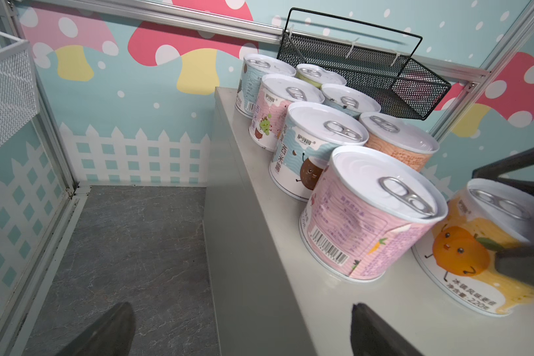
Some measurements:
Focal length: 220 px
To get my fingers lined up with the pink-labelled can @ (375,204), which way and how far do I move sideways (cm)? Right by 7.6 cm.
What side-to-side motion aligns the claw with the yellow-orange can @ (498,218) (cm)? Right by 16.9 cm.
Relative to the hand, does the orange can @ (401,140) fall on the left or right? Right.
Moving forward 29 cm along where it's aimed, does the hand stay short of the orange can @ (401,140)? No.
Is it an upward or downward move in the gripper's image to point at the pink-labelled can @ (375,204)? Up.
In image space from the wrist cam, does the gripper go up or down toward the orange can @ (401,140)? Up.
